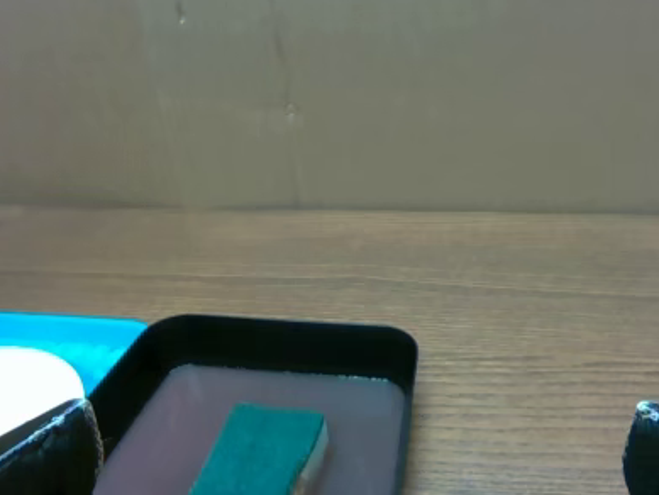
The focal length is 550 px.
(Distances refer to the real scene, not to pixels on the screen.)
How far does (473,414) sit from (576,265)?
22.2 centimetres

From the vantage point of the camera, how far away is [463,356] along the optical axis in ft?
1.292

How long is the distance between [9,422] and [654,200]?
24.03 inches

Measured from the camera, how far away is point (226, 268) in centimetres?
54.1

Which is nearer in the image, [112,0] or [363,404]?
[363,404]

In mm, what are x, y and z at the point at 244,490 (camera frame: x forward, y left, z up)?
(268, 40, -116)

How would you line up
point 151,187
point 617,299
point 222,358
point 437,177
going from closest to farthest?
point 222,358, point 617,299, point 437,177, point 151,187

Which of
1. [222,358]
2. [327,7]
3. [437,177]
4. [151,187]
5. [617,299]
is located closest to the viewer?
[222,358]

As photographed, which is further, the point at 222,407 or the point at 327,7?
the point at 327,7

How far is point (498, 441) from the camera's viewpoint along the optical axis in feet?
1.060

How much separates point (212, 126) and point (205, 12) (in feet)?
0.399

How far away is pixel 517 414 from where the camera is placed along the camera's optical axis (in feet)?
1.113

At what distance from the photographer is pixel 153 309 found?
0.486m

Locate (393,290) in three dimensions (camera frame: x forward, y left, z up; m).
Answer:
(0.482, -0.057, -0.038)

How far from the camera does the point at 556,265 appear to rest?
1.631ft

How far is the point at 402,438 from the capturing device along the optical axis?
32.2 centimetres

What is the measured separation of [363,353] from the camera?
370 mm

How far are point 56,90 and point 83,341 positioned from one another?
35.2cm

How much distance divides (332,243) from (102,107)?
1.046 ft

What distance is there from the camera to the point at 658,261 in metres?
0.485

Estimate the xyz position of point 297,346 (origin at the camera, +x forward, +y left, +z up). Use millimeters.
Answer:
(381, 21, -68)

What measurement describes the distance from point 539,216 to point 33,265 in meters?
0.537

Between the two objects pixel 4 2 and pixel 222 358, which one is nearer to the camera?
pixel 222 358
